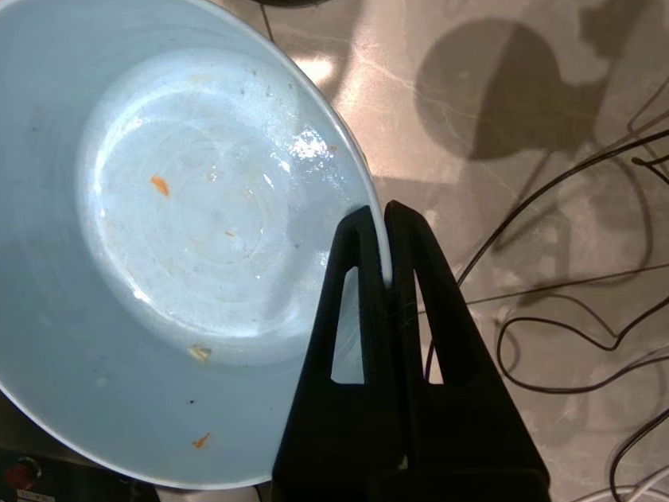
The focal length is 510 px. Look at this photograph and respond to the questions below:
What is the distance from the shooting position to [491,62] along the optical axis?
518mm

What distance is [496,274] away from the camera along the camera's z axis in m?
0.605

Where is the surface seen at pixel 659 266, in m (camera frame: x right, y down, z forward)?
(0.368, 0.017, 0.575)

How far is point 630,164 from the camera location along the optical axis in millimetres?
538

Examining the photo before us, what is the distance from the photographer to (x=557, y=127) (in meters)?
0.533

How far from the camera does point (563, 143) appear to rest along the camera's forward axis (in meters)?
0.538

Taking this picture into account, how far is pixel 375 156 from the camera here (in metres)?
0.568

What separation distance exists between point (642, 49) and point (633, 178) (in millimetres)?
131

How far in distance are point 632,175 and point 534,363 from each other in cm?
25.9

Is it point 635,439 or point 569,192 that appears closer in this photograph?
point 569,192

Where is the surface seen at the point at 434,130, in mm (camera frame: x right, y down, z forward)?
(107, -130, 547)

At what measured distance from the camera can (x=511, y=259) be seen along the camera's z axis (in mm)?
593

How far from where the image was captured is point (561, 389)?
0.664 m

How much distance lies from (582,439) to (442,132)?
46.0cm

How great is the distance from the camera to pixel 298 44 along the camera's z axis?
541 mm

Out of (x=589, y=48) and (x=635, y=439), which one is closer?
(x=589, y=48)

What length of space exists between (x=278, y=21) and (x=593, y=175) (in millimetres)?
375

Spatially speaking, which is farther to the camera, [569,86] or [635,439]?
[635,439]

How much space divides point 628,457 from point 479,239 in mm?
387

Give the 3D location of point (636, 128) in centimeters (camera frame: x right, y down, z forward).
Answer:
(31.3, -12.7, 52.3)

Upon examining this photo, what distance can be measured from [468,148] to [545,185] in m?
0.094
